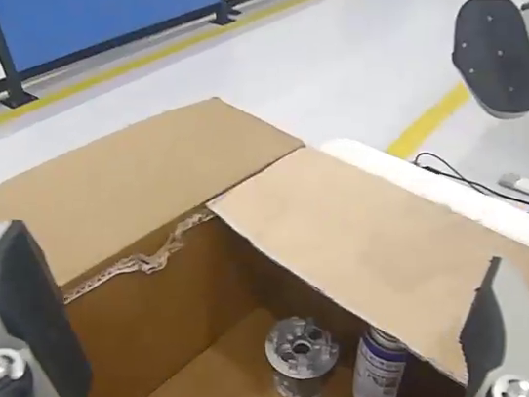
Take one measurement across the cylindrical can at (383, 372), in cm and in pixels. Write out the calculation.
Physical size ≈ 3.4 cm
Edge pixels: (355, 366), (400, 377)
Size in pixels = √((400 - 355)² + (377 - 366)²) = 46 px
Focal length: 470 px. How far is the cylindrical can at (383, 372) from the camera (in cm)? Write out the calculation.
Depth = focal length · physical size / size in pixels = 470 · 3.4 / 46 = 34.7 cm
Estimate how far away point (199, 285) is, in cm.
40.0
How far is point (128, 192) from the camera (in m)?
0.366
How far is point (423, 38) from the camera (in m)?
2.858
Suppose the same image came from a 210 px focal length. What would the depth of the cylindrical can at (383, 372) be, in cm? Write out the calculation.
Depth = focal length · physical size / size in pixels = 210 · 3.4 / 46 = 15.5 cm
